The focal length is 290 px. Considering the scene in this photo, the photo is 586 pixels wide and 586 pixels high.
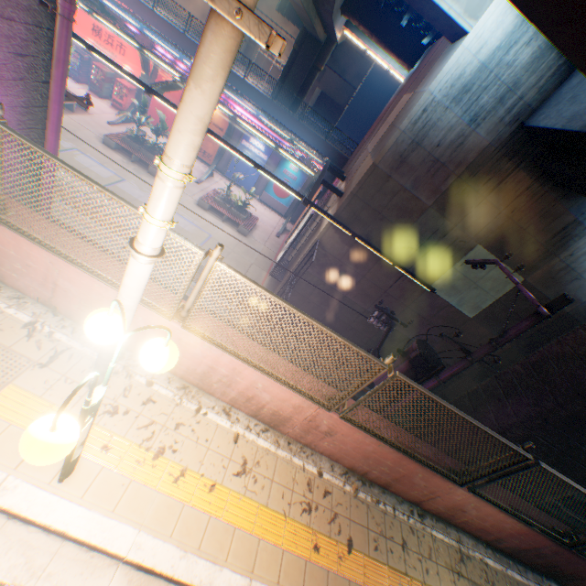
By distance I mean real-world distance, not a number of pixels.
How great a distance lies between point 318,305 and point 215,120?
694 inches

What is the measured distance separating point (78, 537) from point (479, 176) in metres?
15.2

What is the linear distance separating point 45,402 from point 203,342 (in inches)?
72.4

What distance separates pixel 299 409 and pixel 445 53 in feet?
48.7

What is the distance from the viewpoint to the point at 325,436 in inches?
180

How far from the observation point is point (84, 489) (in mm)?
3062

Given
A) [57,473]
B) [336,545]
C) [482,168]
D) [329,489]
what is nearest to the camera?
[57,473]

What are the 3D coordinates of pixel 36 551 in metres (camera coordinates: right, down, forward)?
(-2.40, 2.42, 2.74)

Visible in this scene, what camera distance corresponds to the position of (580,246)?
12.8 metres

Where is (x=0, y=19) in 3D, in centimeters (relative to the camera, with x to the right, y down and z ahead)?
(-394, -368, 395)

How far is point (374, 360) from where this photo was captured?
349cm

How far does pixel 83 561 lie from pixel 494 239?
52.8 feet

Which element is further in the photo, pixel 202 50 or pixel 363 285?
pixel 363 285

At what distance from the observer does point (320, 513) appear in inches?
167

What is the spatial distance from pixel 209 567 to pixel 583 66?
41.1ft

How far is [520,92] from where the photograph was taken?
413 inches

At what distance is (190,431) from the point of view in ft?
13.2

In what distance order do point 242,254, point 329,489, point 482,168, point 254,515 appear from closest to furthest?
point 254,515, point 329,489, point 482,168, point 242,254

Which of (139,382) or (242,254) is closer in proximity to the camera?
(139,382)

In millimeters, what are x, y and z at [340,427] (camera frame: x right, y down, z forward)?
(706, 2008, 4387)

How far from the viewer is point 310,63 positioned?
27797 millimetres

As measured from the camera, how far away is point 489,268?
46.0 ft
